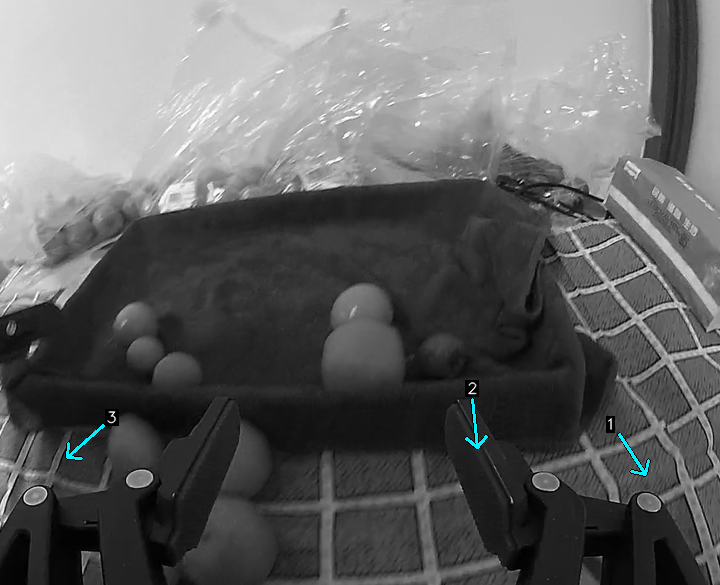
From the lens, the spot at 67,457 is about 16.3 cm away.
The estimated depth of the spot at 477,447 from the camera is 8.7 cm.
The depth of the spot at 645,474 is 12.6 cm.
